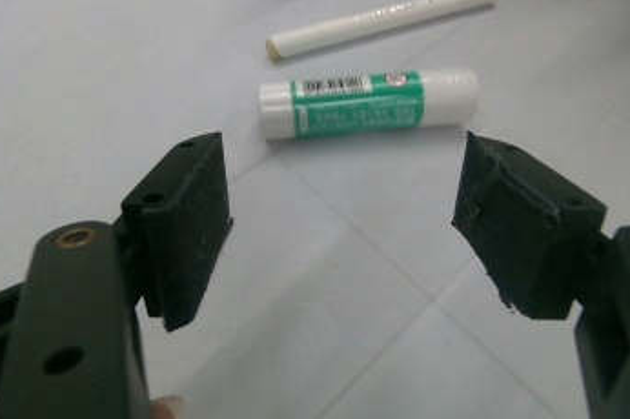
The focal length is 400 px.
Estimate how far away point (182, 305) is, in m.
0.085
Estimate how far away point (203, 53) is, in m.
0.217
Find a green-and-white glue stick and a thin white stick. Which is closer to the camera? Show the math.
Green-and-white glue stick: at (368, 102), depth ≈ 16.9 cm
Thin white stick: at (381, 19), depth ≈ 21.9 cm
Comparison: 16.9 < 21.9
Closer to the camera: green-and-white glue stick
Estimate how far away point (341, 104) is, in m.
0.168
